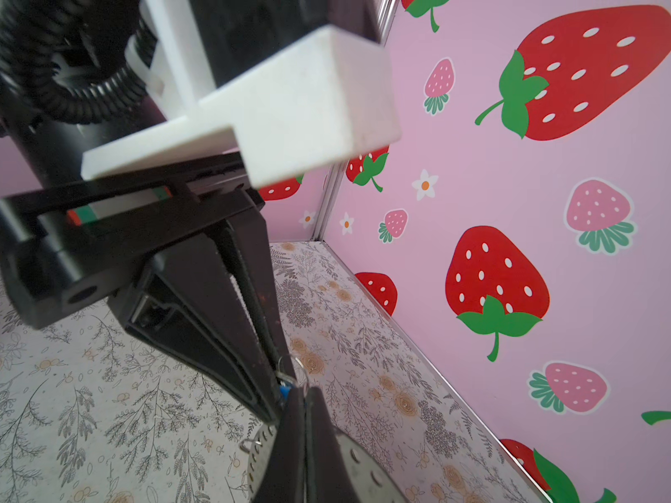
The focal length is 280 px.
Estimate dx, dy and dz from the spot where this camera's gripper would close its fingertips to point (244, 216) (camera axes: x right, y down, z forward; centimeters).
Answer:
(-2.7, -6.2, 1.8)

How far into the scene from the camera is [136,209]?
3.23 inches

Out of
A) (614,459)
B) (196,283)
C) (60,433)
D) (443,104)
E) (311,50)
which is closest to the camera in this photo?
(311,50)

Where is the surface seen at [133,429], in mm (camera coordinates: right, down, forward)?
(-252, 208, 330)

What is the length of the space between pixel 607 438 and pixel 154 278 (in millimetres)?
597

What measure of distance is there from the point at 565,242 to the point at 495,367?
9.04 inches

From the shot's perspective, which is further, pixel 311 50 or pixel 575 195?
pixel 575 195

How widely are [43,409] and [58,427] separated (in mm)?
32

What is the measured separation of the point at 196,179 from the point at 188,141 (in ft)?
0.17

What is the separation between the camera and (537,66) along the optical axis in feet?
1.56

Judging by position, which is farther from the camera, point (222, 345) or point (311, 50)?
point (222, 345)

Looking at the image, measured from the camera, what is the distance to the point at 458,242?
0.59 metres

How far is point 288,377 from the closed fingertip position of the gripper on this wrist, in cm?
2.7

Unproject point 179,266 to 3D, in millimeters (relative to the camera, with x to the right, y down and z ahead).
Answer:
(-51, 5, 88)

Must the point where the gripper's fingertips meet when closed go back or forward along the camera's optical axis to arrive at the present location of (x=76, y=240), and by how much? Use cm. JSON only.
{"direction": "back", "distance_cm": 2.7}

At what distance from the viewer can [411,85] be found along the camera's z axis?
65.5 cm

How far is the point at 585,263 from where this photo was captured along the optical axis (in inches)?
17.51

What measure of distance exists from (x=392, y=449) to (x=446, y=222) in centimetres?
39.7

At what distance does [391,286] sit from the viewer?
0.72 meters

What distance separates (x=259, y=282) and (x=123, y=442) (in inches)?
14.24

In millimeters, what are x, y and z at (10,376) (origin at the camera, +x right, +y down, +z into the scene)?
(-418, 151, 322)

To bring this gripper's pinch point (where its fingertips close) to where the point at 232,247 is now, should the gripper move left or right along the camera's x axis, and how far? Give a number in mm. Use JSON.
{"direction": "left", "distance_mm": 31}

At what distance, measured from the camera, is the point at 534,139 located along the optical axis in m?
0.48

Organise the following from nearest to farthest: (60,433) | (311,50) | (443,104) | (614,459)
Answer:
(311,50) → (60,433) → (614,459) → (443,104)

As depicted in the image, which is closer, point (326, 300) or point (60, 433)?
point (60, 433)

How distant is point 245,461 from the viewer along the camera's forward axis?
34.8 cm

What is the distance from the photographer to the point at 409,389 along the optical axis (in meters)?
0.54
